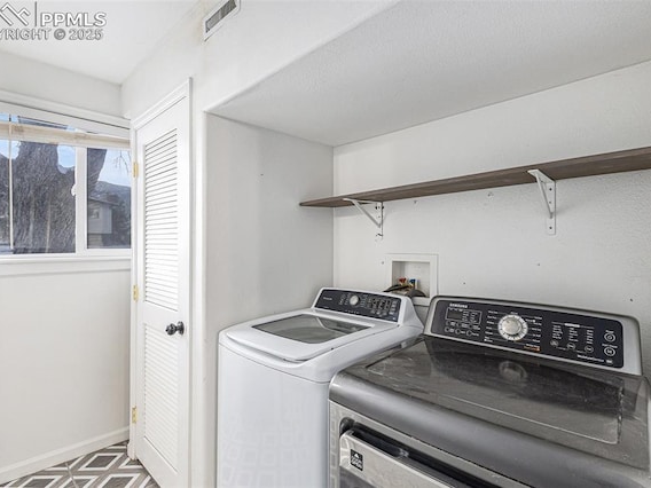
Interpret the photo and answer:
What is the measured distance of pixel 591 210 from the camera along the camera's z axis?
3.85 ft

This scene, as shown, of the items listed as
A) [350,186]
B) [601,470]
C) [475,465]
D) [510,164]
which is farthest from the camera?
[350,186]

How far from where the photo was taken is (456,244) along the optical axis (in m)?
1.52

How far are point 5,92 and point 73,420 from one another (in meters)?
2.01

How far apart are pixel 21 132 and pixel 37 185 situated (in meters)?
0.31

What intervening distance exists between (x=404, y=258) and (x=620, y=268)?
82 cm

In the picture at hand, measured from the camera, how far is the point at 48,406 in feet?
6.95

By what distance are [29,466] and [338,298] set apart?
2.10 meters

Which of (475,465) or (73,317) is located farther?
(73,317)

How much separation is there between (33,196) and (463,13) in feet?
8.26

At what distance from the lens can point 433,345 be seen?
125 centimetres

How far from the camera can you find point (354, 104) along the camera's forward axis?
56.7 inches

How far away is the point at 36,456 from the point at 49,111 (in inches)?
81.9

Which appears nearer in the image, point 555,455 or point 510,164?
point 555,455

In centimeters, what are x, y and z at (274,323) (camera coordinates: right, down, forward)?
(-23, 37, 158)

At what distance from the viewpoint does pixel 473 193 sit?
1.46m

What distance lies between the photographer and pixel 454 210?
1.52 metres

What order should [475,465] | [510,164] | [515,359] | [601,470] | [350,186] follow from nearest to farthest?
1. [601,470]
2. [475,465]
3. [515,359]
4. [510,164]
5. [350,186]

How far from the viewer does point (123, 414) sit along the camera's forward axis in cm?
242

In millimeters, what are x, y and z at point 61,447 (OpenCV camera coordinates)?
(-1642, 1265, 2152)

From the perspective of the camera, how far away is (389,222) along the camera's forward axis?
1780mm

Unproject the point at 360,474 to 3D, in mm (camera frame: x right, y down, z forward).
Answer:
(92, 604, 898)

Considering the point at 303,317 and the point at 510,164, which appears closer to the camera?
the point at 510,164
